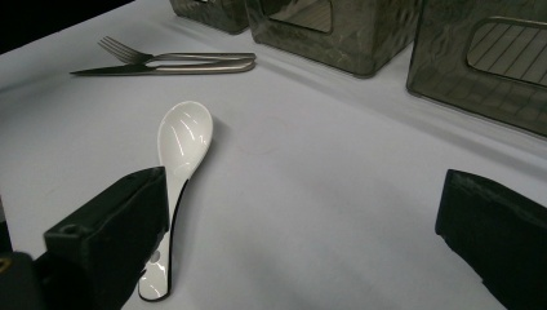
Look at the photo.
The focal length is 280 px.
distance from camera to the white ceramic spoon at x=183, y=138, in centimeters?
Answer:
Roughly 20.0 centimeters from the viewpoint.
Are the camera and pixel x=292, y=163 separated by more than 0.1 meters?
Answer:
Yes.
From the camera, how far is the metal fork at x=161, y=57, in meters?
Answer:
Maybe 0.321 meters.
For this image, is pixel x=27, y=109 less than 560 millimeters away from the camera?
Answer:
Yes.
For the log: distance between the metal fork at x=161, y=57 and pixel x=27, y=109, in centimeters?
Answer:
Close to 15.3 centimeters.
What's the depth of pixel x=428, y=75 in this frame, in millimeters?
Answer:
That's 190 millimeters.
